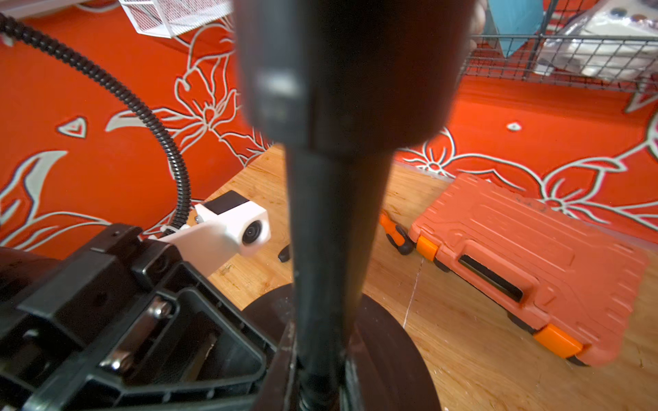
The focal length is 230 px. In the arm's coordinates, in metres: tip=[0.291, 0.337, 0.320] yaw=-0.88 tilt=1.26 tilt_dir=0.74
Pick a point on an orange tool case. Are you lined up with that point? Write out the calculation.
Orange tool case: pixel (556, 271)
Where the gripper would land, going straight down: (323, 331)
Error right in the picture ≈ 0.303 m
Error up in the picture ≈ 0.140 m
Picture right, in the arm's axes = (cos(yaw), sin(yaw)) = (cos(-0.88), sin(-0.88)) = (0.637, -0.771)
Picture up, in the arm's axes = (-sin(yaw), cos(yaw)) = (0.771, 0.637)
Move = error right × picture right + error up × picture up = 0.303 × (0.637, -0.771) + 0.140 × (0.771, 0.637) = (0.301, -0.144) m
Goal = tip + move = (0.291, 0.337) + (0.301, -0.144) = (0.592, 0.193) m
Length of the move = √(0.301² + (-0.144)²) = 0.334 m
Lined up (within 0.02 m)? 0.334 ≥ 0.02, so no
